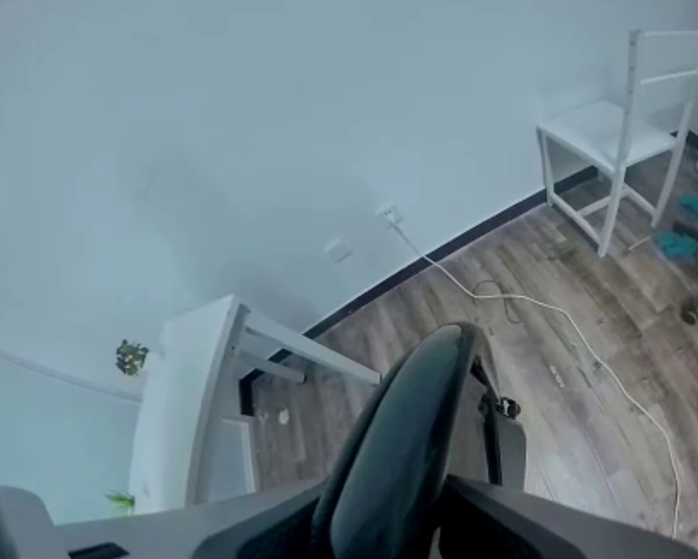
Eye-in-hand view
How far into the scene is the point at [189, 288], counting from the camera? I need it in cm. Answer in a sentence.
The point at [189, 288] has a depth from the camera of 109.9 cm.
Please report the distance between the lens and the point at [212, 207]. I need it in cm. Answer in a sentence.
The picture puts the point at [212, 207] at a depth of 90.6 cm.
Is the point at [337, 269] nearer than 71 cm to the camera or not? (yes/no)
No
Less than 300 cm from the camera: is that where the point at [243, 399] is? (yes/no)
Yes
